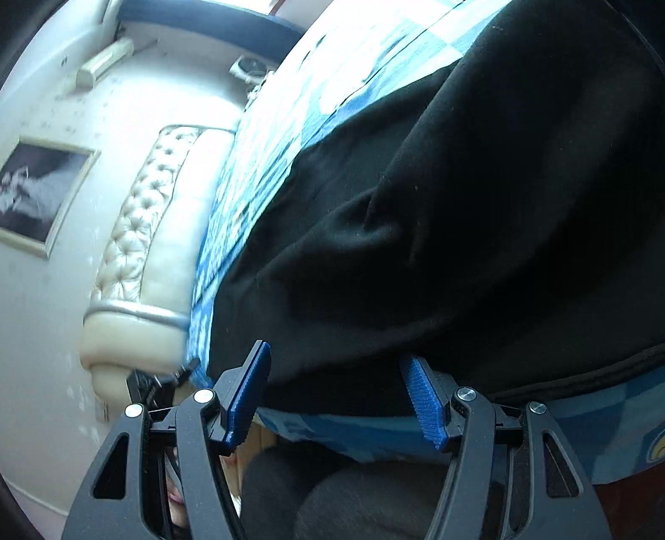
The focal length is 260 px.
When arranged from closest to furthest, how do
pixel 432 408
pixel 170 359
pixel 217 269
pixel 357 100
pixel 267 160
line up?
pixel 432 408, pixel 357 100, pixel 267 160, pixel 217 269, pixel 170 359

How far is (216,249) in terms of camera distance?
2.654ft

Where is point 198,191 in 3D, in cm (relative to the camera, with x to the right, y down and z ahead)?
(-70.0, -41.8, 117.9)

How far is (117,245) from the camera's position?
924mm

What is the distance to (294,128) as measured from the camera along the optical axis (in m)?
0.46

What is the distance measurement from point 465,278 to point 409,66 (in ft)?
0.80

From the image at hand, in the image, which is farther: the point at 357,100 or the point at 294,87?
the point at 294,87

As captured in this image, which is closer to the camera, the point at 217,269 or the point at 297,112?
the point at 297,112

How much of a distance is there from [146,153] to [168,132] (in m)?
0.25

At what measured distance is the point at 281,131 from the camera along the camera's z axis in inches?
21.40

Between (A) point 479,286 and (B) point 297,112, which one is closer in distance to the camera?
(A) point 479,286

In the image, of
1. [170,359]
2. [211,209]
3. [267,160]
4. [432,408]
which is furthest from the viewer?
[211,209]

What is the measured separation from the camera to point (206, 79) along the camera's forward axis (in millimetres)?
1836

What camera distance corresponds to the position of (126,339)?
0.77 meters

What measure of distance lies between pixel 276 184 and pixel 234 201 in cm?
41.5

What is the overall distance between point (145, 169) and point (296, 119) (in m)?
1.25

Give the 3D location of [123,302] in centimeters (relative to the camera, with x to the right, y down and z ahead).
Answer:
(-88.7, 12.7, 82.0)

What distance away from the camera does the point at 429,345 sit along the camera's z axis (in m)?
0.11

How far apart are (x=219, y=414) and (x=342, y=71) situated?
0.48 m

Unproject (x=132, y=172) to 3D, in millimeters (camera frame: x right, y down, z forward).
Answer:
(-1327, -662, 1236)

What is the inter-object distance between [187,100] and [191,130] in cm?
77.6

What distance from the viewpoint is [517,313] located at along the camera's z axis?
0.08 metres

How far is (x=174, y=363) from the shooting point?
2.829 ft
